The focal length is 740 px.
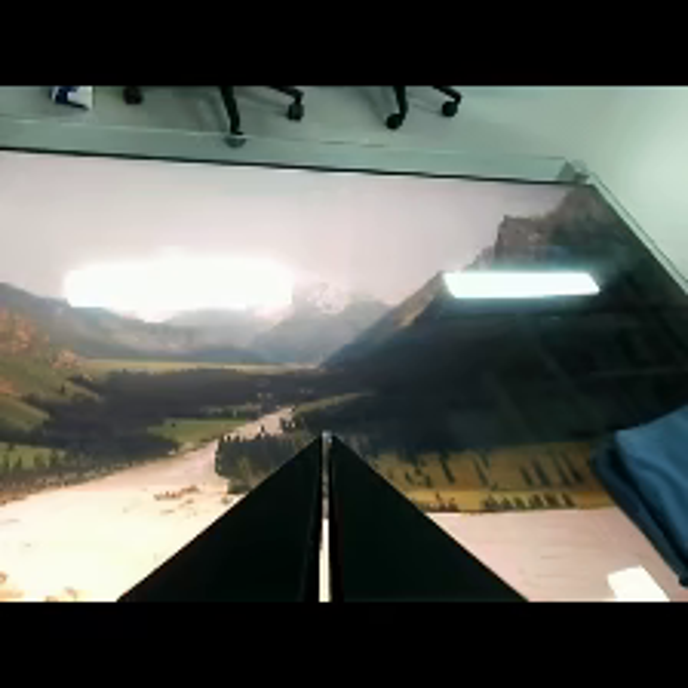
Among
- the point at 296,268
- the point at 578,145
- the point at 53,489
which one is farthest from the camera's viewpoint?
the point at 578,145

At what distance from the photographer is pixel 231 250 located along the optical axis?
1.01m

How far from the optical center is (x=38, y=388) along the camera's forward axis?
77.4 centimetres

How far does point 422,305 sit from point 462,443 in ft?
0.78

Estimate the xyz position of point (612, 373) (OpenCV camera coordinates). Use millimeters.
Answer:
(423, 25, 1068)

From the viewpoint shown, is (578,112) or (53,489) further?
(578,112)

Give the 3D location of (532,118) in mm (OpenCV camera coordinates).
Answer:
(911, -1019, 3161)

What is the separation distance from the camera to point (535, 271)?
118.9cm

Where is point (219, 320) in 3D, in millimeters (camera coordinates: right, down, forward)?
(-125, -43, 917)

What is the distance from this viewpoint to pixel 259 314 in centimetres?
94.5

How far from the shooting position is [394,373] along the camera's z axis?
3.092 ft

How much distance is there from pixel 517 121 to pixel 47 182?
2.53 meters

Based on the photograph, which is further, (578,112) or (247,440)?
(578,112)

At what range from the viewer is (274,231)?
3.503 ft

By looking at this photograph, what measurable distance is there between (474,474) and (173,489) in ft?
1.16

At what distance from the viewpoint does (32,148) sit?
1036 mm

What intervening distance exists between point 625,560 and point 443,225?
1.939 feet

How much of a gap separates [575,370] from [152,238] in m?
0.62

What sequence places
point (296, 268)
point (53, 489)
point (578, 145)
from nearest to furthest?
point (53, 489), point (296, 268), point (578, 145)

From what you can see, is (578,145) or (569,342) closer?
(569,342)

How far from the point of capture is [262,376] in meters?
0.88

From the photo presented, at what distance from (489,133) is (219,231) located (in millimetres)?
2227

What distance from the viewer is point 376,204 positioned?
3.904 ft
